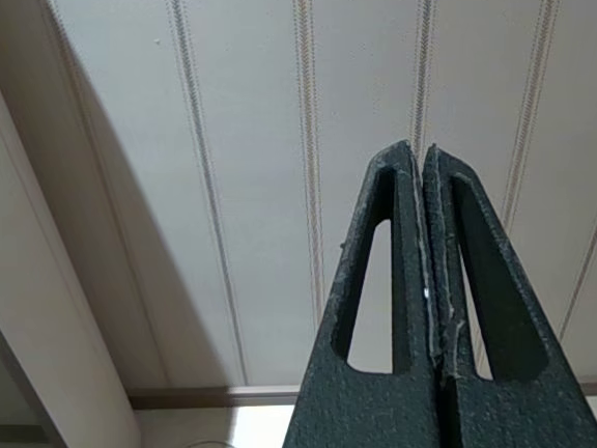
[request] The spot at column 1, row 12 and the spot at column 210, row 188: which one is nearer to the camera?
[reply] spot at column 1, row 12
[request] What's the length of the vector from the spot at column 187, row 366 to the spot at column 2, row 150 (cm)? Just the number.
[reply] 51.7
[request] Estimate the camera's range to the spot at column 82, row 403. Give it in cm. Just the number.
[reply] 89.7
